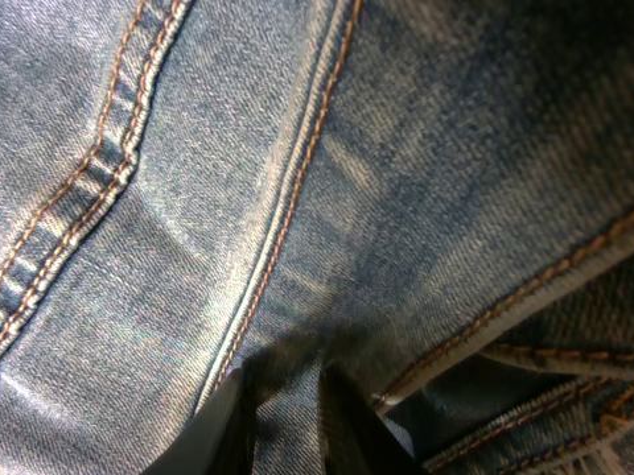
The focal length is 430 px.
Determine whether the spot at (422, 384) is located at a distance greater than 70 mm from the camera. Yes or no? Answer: yes
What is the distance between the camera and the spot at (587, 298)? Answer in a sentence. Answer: The spot at (587, 298) has a depth from the camera of 79 mm.
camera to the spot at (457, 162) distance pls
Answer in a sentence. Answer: The spot at (457, 162) appears at a camera distance of 78 mm.
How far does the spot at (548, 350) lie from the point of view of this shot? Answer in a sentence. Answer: The spot at (548, 350) lies at roughly 81 mm from the camera.
